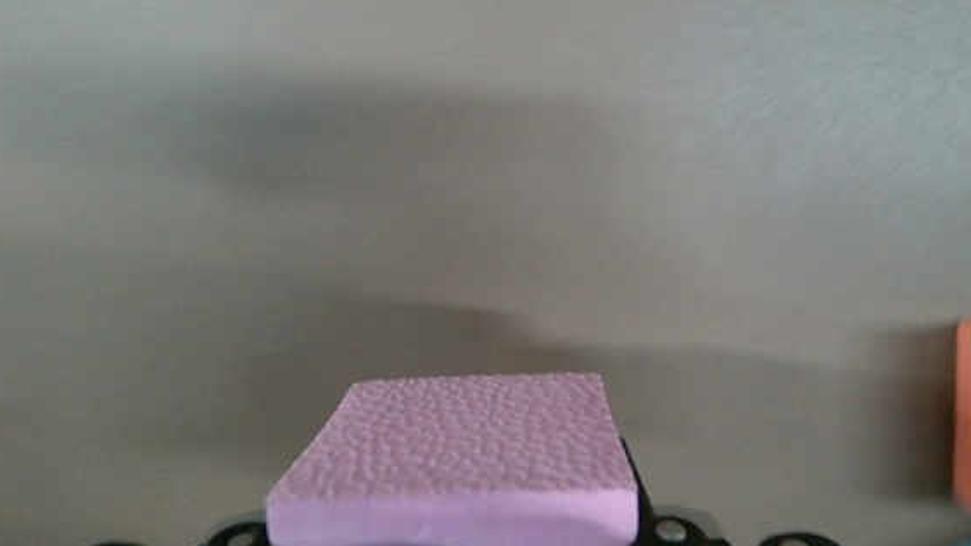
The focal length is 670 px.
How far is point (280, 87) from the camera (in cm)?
21.0
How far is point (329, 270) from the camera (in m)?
0.22
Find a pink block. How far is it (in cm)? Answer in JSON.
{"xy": [482, 467], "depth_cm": 11.7}
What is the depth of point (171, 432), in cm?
23.2
